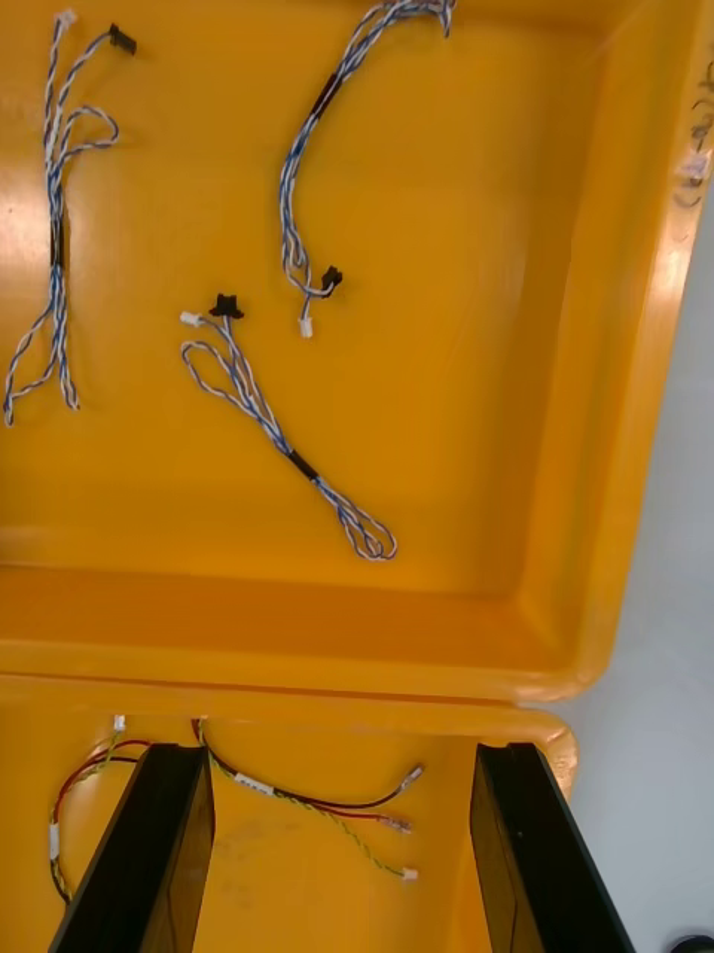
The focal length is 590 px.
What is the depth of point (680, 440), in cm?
29.8
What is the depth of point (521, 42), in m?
0.253
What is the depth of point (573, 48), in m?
0.254
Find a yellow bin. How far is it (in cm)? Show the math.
Position in the image: (513, 240)
Edge pixels: (337, 692), (368, 57)
Size in pixels = √((368 - 337)² + (692 - 57)²) = 636 px
Physical size ≈ 27.4 cm
Distance from the camera = focal length × physical size / size in pixels = 590 × 27.4 / 636 = 25.4 cm
